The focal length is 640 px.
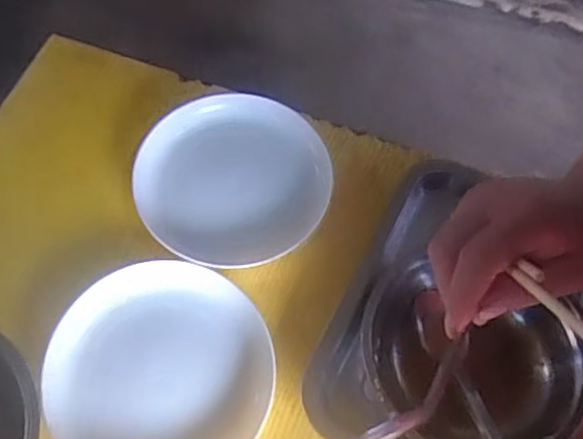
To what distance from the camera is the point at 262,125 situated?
0.588 meters

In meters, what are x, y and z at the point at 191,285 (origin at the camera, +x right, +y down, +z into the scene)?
(-0.081, 0.053, 0.515)

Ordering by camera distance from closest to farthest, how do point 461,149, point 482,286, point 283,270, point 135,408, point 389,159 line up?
point 482,286, point 135,408, point 283,270, point 389,159, point 461,149

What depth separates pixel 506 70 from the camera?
5.378 feet

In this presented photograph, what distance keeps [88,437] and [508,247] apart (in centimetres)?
32.4

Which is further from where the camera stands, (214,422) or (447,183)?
(447,183)

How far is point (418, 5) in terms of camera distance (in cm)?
174.2

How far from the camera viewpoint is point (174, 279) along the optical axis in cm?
51.3

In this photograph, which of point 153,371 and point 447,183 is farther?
point 447,183

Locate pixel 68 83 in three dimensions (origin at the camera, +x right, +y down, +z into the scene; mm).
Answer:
(-212, -129, 589)

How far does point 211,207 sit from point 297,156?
0.297 ft

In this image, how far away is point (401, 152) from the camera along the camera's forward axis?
605 mm

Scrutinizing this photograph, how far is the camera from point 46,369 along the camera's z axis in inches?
18.98

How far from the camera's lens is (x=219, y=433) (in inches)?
19.22

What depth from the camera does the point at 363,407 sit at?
491 millimetres

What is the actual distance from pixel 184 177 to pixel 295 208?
0.104 m

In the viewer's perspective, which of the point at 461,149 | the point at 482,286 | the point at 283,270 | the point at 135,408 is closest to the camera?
the point at 482,286

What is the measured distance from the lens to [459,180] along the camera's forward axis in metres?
0.568

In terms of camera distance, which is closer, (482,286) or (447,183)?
(482,286)

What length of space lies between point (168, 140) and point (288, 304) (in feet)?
0.599

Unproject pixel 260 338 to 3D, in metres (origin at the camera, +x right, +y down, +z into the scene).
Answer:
(-0.025, 0.093, 0.512)

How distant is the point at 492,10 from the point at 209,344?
149.6cm

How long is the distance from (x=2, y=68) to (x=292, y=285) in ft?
4.791
